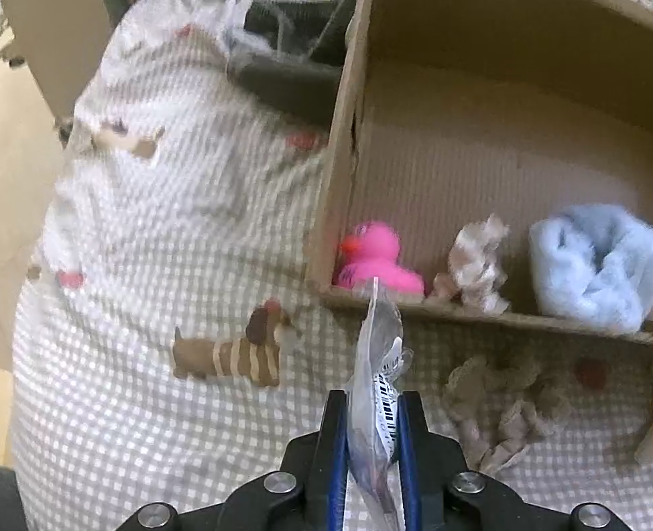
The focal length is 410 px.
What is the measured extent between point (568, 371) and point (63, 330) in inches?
12.01

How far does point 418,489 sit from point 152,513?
0.06m

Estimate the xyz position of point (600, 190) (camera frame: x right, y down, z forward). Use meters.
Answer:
(0.189, -0.057, 0.240)

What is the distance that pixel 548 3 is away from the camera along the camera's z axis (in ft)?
0.57

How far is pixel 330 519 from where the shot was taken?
0.07 m

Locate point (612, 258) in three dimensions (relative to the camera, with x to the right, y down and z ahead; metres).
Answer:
(0.147, -0.006, 0.177)

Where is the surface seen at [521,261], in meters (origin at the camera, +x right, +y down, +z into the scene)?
(0.117, -0.004, 0.230)

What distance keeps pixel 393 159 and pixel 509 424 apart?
0.17 metres

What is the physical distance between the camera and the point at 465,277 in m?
0.20

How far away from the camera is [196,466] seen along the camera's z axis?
17.1cm

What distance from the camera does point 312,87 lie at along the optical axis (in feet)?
0.90

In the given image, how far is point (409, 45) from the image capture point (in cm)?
24.3

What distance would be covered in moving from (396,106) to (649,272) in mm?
185

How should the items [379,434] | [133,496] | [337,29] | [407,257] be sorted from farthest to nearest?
[337,29] → [407,257] → [133,496] → [379,434]

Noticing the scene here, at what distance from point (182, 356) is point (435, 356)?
5.29 inches

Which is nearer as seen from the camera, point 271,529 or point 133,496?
point 271,529

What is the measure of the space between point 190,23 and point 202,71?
7.5 centimetres

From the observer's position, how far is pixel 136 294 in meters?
0.23

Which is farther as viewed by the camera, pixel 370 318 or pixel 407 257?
pixel 407 257

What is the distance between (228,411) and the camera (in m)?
0.19

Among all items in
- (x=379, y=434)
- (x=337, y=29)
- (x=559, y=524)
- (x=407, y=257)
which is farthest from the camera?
(x=337, y=29)

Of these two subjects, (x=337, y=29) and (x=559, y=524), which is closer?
(x=559, y=524)

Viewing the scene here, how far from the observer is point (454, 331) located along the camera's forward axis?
0.706 feet
